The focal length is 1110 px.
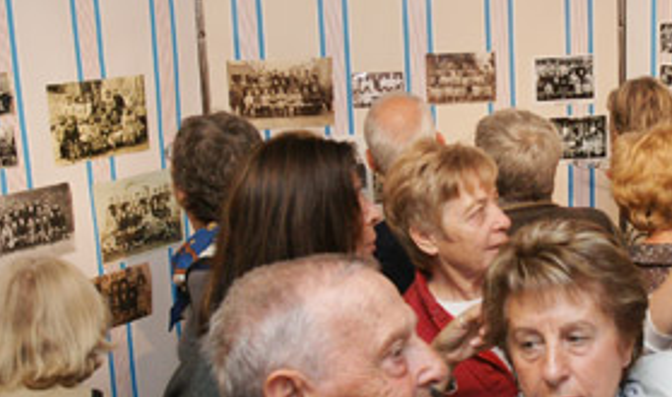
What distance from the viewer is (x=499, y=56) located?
15.0ft

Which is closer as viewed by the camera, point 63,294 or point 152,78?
point 63,294

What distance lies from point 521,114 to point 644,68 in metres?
1.12

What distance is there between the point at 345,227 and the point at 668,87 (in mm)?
2233

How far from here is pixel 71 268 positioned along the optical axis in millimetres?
2822

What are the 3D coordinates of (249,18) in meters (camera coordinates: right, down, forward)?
(-0.34, -0.71, 4.36)

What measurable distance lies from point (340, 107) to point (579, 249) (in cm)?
249

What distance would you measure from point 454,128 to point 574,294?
261 centimetres

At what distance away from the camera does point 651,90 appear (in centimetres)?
422

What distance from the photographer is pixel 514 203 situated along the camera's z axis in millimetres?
3547

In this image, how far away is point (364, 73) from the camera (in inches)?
176

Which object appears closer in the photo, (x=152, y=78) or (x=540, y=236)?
(x=540, y=236)

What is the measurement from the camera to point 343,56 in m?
4.44

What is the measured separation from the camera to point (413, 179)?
9.45 ft

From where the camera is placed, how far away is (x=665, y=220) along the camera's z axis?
3.13 m

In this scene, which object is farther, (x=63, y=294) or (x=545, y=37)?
(x=545, y=37)

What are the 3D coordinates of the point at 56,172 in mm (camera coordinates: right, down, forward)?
(-952, -90, 3835)

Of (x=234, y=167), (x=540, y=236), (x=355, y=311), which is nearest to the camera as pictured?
(x=355, y=311)

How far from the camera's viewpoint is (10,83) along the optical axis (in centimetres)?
366

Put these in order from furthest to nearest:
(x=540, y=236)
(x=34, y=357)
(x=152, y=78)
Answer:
(x=152, y=78), (x=34, y=357), (x=540, y=236)

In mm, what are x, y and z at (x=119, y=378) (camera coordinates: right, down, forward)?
(-793, 664, 4099)

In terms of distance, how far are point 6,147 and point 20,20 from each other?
16.5 inches

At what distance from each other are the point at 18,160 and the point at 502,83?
1985 mm
